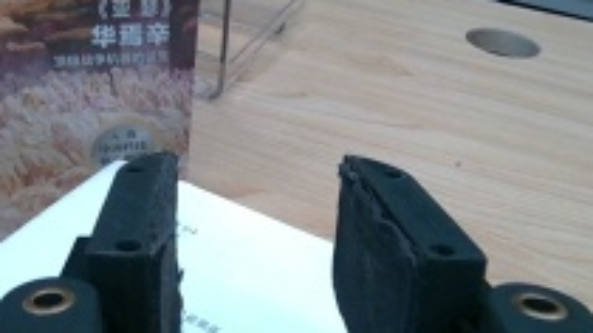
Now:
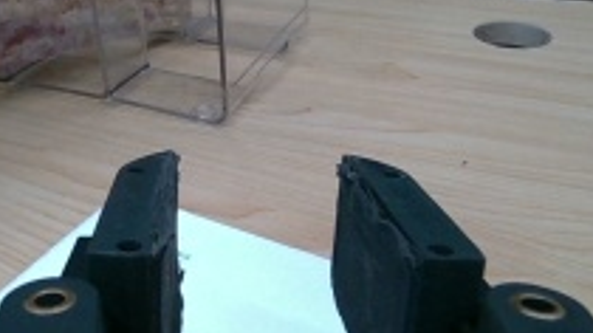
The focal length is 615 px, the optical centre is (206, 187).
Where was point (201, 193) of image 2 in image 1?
[196, 168]
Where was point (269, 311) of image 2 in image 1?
[282, 296]
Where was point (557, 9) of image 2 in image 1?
[546, 24]
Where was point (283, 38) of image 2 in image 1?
[280, 20]
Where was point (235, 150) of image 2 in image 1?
[229, 129]
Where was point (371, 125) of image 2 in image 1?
[366, 117]
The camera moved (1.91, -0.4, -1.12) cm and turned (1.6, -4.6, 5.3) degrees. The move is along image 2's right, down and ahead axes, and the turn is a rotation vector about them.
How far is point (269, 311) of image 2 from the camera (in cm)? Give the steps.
In image 1: (282, 296)
Lens distortion: small
With the camera's turn undone = (282, 296) rotated by (-1.6, 4.6, -5.3) degrees = (344, 305)
Parallax in x = 344 - 269 = 75 px
Pixels from centre = 344 - 206 = 138 px
Depth = (focal length * move right - pixels from centre * move ahead) / parallax = (615 * 1.91 - 138 * (-1.12)) / 75 = (1174.65 - (-154.56)) / 75 = 1329.21 / 75 = 17.7 cm
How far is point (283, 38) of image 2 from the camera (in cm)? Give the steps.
In image 1: (280, 20)
Lens distortion: small
With the camera's turn undone = (280, 20) rotated by (-1.6, 4.6, -5.3) degrees = (315, 28)
Parallax in x = 315 - 283 = 32 px
Pixels from centre = 315 - 206 = 109 px
Depth = (focal length * move right - pixels from centre * move ahead) / parallax = (615 * 1.91 - 109 * (-1.12)) / 32 = (1174.65 - (-122.08)) / 32 = 1296.73 / 32 = 40.5 cm
